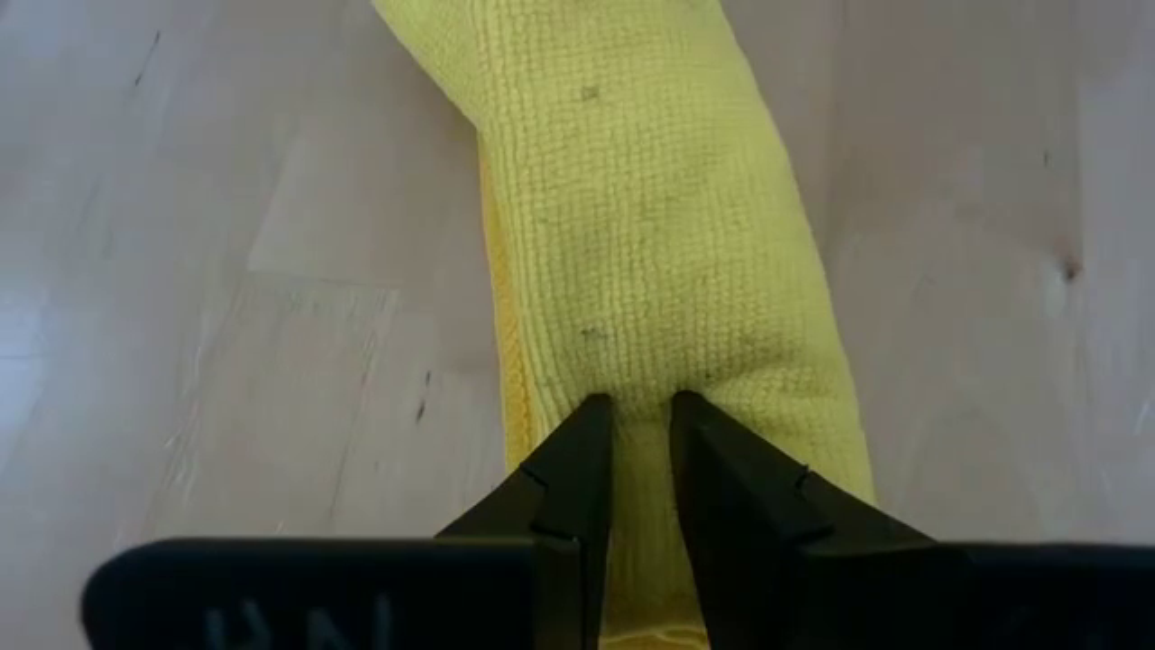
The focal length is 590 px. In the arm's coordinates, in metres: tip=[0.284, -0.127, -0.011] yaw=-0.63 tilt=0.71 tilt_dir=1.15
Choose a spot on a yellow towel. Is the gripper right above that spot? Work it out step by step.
Yellow towel: pixel (659, 282)
Where the gripper would land: (636, 431)
Offset right in the image ≈ 0.006 m
Offset up in the image ≈ 0.022 m
Image right, in the arm's axes = (cos(yaw), sin(yaw)) = (cos(-0.63), sin(-0.63)) = (0.808, -0.589)
Image up, in the arm's axes = (-sin(yaw), cos(yaw)) = (0.589, 0.808)
Move = offset right · image right + offset up · image up = 0.006 · (0.808, -0.589) + 0.022 · (0.589, 0.808) = (0.018, 0.014) m
New position = tip + move = (0.284, -0.127) + (0.018, 0.014) = (0.302, -0.113) m
Distance to move = √(0.018² + 0.014²) = 0.023 m
Lined up (within 0.02 m)? 0.023 ≥ 0.02, so no
